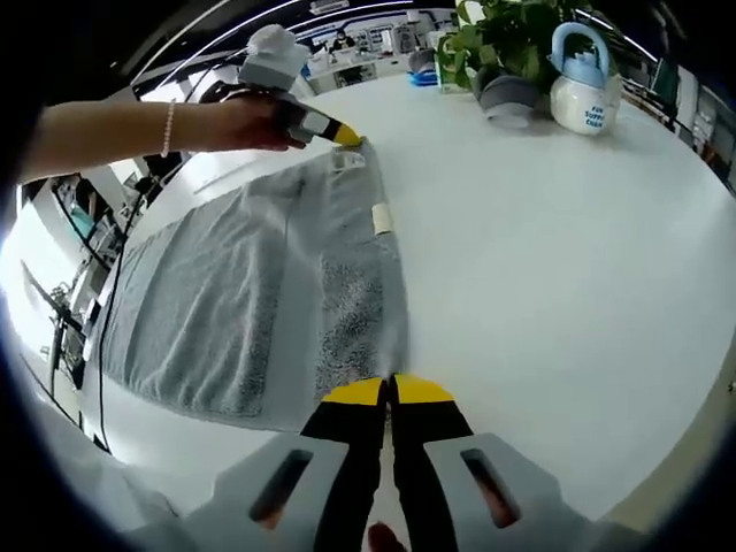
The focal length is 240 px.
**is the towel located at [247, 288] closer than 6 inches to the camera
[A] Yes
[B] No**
B

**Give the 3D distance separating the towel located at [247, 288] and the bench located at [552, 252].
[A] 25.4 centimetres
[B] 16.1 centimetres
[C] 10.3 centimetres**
A

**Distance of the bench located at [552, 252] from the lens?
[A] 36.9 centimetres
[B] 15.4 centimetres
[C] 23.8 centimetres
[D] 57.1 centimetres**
B

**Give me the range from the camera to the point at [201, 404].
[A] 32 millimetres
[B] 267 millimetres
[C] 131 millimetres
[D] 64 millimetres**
C

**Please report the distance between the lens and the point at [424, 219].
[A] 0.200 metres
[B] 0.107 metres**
A

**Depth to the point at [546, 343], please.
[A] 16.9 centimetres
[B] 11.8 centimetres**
B

